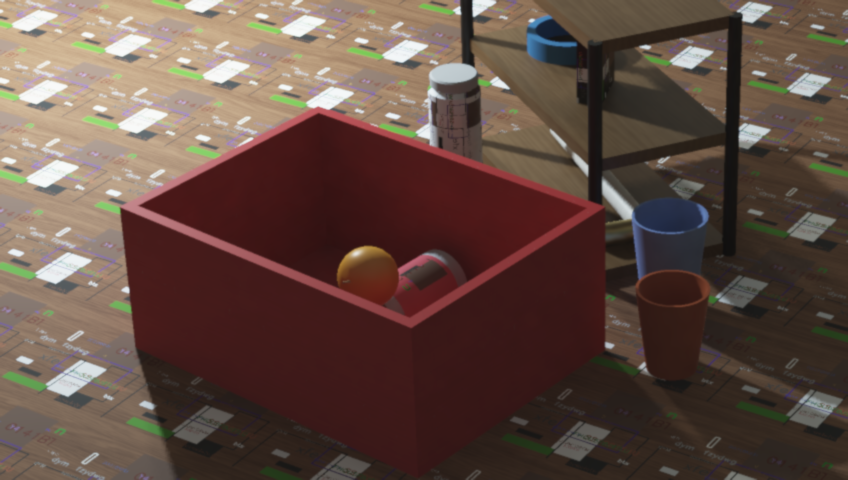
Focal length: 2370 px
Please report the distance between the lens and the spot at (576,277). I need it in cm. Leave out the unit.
240
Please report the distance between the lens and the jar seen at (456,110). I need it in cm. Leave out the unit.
273
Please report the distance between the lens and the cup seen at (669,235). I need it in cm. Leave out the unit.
247
